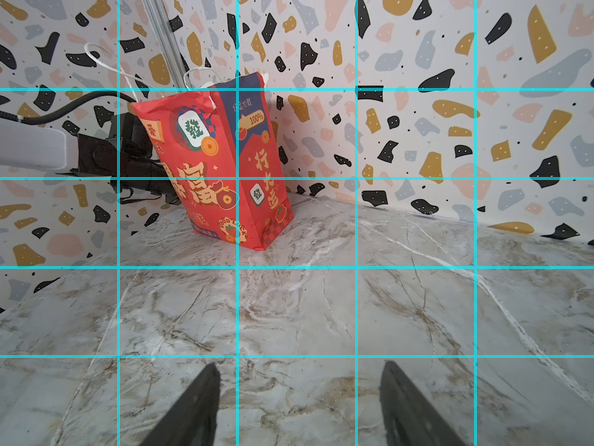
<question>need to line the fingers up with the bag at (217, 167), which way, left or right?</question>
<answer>Left</answer>
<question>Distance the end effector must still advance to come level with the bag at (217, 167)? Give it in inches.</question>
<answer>Around 13.3 inches</answer>
